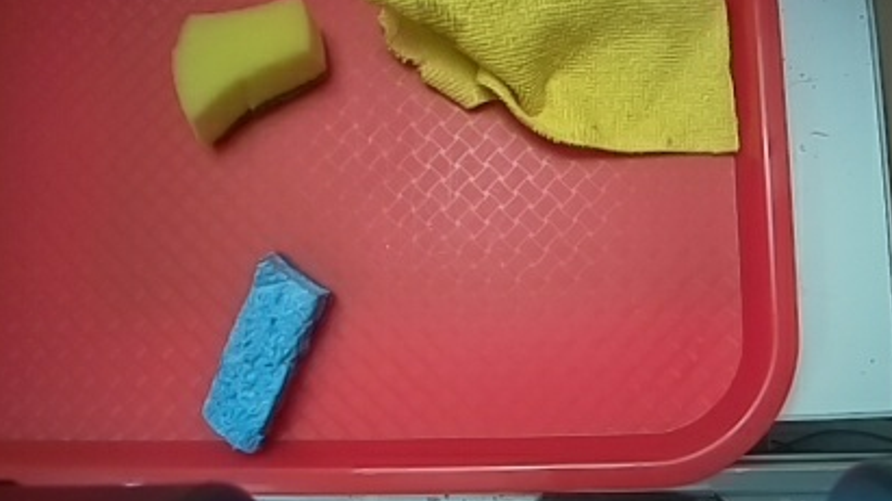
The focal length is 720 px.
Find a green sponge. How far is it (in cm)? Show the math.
Pixel: (248, 63)
Endpoints: (175, 94), (313, 20)
Apparent span = √((313 − 175)² + (94 − 20)²) = 157 px
Real span ≈ 6.0 cm
Depth = focal length × real span ÷ apparent span = 720 × 6.0 ÷ 157 = 27.5 cm
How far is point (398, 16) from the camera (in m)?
0.267
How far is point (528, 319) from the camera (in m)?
0.283
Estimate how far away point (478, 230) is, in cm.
28.6
